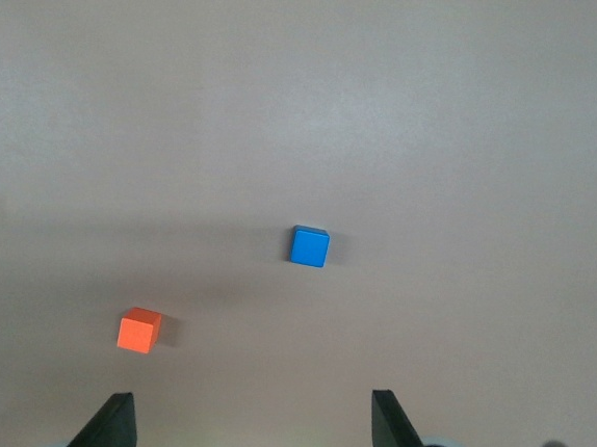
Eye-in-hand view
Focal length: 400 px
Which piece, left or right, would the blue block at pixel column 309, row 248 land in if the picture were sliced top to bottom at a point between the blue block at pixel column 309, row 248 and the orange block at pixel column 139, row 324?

right

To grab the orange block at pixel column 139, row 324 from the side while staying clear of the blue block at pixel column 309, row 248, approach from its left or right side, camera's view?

left

